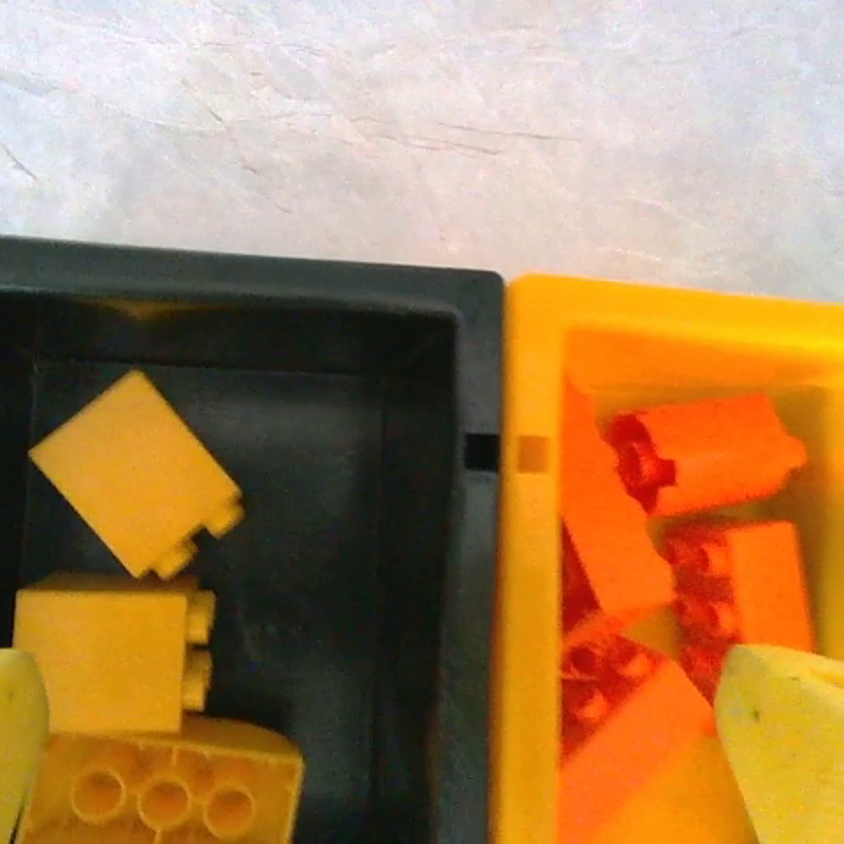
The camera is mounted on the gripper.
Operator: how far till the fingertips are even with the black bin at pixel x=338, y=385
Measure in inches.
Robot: 4.7in
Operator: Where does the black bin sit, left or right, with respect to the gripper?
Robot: left
